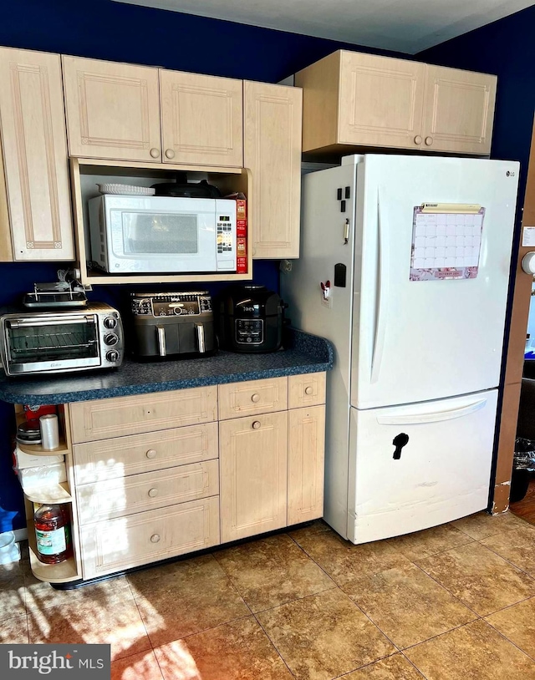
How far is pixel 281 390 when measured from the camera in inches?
94.0

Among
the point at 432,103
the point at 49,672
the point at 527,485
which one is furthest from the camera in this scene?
the point at 527,485

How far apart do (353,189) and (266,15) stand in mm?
1033

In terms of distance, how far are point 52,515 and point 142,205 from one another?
1.30 m

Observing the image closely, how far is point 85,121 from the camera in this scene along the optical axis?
2080 mm

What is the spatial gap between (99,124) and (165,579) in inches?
74.4

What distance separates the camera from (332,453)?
2.58 metres

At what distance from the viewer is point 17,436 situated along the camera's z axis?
2158mm

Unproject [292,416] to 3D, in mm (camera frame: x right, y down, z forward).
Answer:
(117, 350, 2438)

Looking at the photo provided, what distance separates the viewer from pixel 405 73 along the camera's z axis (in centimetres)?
235

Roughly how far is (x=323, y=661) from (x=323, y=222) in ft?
5.80

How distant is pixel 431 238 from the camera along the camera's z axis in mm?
2291

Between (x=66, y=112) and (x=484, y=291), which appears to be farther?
(x=484, y=291)

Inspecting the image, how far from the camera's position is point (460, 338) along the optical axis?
8.14 feet

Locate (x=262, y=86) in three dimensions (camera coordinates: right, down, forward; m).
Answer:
(-0.02, -1.13, 2.38)

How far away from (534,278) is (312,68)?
4.90 feet

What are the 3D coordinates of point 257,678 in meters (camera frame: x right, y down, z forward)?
(-0.03, 1.13, 1.77)

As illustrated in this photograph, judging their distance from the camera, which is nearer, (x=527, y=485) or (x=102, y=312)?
(x=102, y=312)

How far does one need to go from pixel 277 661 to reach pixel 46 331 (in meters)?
1.48

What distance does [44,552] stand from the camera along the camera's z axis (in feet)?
7.09

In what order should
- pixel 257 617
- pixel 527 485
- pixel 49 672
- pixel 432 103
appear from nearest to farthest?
pixel 49 672
pixel 257 617
pixel 432 103
pixel 527 485

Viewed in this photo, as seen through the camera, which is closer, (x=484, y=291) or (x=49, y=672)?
(x=49, y=672)

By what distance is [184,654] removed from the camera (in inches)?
73.4
